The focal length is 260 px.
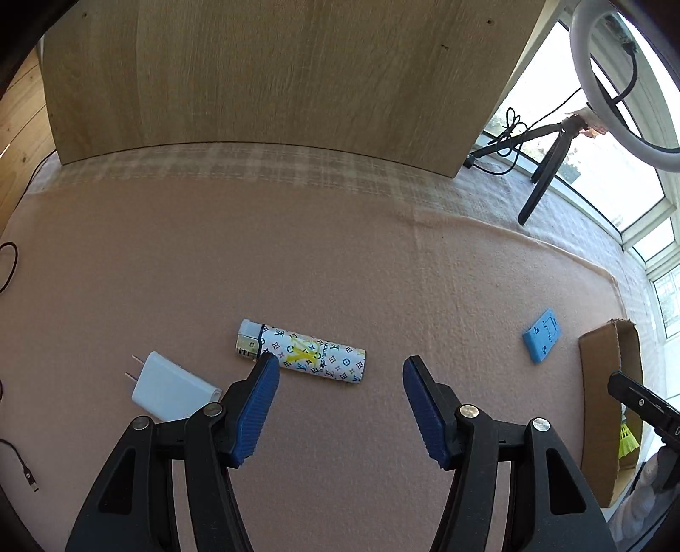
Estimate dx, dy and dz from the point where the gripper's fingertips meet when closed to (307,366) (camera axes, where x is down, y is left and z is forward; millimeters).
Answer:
(13, 20, 23)

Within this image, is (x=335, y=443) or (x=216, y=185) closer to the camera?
(x=335, y=443)

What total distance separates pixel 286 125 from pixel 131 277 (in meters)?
0.207

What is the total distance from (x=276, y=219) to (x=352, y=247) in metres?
0.066

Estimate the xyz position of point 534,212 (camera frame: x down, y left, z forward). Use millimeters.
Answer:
(-124, -319, 330)

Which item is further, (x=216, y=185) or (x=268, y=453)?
(x=216, y=185)

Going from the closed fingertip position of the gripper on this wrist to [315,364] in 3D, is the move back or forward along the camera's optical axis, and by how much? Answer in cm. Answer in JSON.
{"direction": "forward", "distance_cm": 2.3}

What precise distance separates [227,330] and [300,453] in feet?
0.298

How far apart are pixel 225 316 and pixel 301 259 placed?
0.069m

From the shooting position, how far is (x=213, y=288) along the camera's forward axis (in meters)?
0.166

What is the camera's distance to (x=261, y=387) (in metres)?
0.089

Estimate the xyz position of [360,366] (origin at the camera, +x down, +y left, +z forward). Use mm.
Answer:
(49, -12, 157)

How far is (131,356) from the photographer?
13.1cm

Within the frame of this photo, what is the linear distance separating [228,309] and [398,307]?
0.122 meters

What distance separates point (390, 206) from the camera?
0.773 feet

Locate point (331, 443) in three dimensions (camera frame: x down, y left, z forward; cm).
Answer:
(9.7, 0.6, 14.2)

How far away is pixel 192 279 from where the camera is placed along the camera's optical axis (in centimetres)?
16.5

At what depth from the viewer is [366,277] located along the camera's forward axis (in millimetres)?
198

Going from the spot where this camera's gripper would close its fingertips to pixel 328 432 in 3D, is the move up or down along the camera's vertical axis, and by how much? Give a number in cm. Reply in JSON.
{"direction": "down", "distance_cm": 5.5}

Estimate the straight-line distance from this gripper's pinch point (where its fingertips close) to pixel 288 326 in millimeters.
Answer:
51

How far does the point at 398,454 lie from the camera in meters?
0.146

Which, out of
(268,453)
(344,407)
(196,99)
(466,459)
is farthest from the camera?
(196,99)

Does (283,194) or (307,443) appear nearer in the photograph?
(307,443)

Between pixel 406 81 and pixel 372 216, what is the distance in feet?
0.489

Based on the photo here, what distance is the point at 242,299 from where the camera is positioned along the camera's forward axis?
0.168 metres

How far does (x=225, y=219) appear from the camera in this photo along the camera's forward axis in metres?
0.191

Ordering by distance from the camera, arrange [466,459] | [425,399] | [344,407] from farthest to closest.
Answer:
1. [344,407]
2. [425,399]
3. [466,459]
